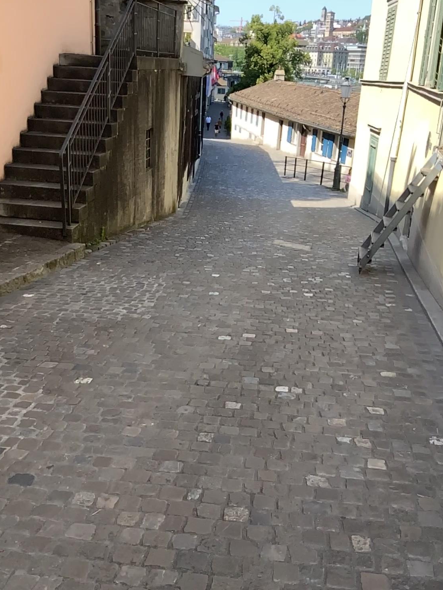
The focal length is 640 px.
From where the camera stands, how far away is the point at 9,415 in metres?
3.25

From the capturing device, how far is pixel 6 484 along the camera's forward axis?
2629 millimetres

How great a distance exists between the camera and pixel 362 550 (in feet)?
7.47

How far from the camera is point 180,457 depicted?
2.89 meters

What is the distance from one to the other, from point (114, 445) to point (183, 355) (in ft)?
4.28

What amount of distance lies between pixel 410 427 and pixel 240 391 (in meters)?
0.95

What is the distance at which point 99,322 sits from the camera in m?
4.87

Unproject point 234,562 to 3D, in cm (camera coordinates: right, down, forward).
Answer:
(4, 90, 220)

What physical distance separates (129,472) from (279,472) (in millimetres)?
643

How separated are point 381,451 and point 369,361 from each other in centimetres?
127

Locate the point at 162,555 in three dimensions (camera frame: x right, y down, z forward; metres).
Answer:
(-0.20, 0.89, 2.22)

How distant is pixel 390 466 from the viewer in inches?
113

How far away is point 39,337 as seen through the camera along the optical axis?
4476 millimetres

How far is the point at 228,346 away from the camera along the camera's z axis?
4440 millimetres

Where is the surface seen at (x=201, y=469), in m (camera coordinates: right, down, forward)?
(-0.09, 0.76, 2.80)

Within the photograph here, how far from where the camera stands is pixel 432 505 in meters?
2.58
